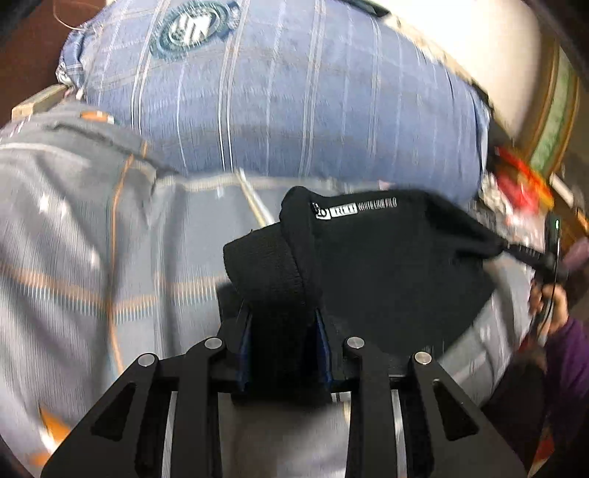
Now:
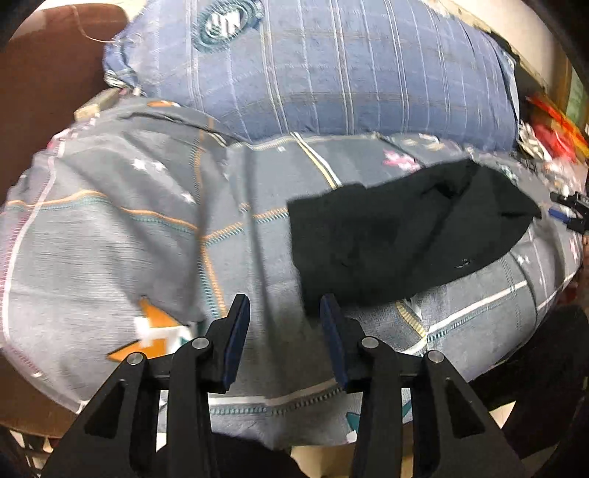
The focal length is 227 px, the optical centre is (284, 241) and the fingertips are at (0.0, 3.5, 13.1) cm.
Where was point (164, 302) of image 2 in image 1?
[64, 407]
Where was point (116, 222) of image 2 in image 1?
[5, 295]
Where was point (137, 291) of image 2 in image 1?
[33, 395]
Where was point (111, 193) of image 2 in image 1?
[5, 246]
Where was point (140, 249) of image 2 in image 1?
[31, 339]
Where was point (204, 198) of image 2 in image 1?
[116, 258]
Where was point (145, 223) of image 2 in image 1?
[38, 297]
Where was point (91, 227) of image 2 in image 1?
out of view
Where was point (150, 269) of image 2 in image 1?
[45, 367]
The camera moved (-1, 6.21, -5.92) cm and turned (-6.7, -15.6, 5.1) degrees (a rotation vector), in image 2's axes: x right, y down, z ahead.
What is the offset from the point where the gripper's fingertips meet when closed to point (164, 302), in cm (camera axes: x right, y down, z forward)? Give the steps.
Match in image 1: (64, 407)
Lens distortion: too large to triangulate
Depth by eye ~ 17.3 cm
Right of the camera ~ -10.5 cm
Down from the camera ~ 5.3 cm
Offset = (right, down, depth) - fingertips = (-10.5, 5.3, 17.3) - (0.0, 3.5, 13.1) = (-10.5, 1.8, 4.2) cm
Would closing now pinch that exact spot? no
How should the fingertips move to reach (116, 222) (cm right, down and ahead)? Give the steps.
Match in image 1: (5, 295)
Lens distortion: too large to triangulate
Depth by eye ~ 16.9 cm
Right of the camera ~ -15.7 cm
Down from the camera ~ -1.8 cm
Offset = (right, down, depth) - fingertips = (-15.7, -1.8, 16.9) - (0.0, 3.5, 13.1) = (-15.7, -5.3, 3.8) cm
Would closing now pinch that exact spot? no
